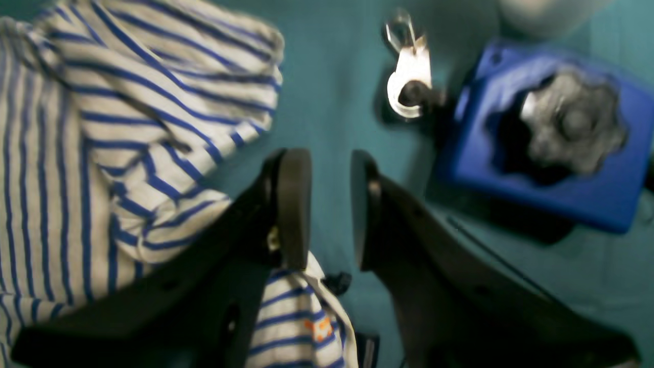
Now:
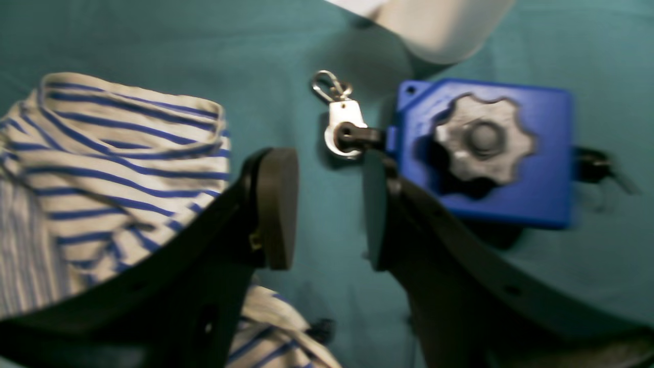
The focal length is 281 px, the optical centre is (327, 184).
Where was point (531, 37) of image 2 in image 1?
[634, 27]
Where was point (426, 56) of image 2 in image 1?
[518, 25]
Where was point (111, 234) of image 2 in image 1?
[147, 146]
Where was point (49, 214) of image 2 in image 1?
[84, 113]
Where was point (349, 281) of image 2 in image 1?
hidden
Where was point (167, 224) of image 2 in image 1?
[205, 147]
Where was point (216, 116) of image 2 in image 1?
[273, 46]
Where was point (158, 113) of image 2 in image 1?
[212, 30]
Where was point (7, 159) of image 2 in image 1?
[43, 48]
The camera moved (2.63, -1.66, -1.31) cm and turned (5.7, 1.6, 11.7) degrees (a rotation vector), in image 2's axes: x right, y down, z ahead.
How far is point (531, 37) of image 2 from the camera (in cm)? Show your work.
Same point in image 1: (634, 27)
Lens distortion: too large to triangulate
Estimated depth ≈ 25.0 cm
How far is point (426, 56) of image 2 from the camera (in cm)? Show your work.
Same point in image 1: (518, 25)
Lens distortion: small
Without the rotation = (518, 25) rotated by (-5.7, -1.6, -11.7) degrees = (466, 31)
Disparity in x = 466 − 426 = 40 px
Pixels from centre = 466 − 327 = 139 px
Depth = (focal length × move right − pixels from centre × move ahead) ÷ disparity = (281 × 2.63 − 139 × (-1.31)) ÷ 40 = (739.03 − (-182.09)) ÷ 40 = 921.12 ÷ 40 = 23.0 cm
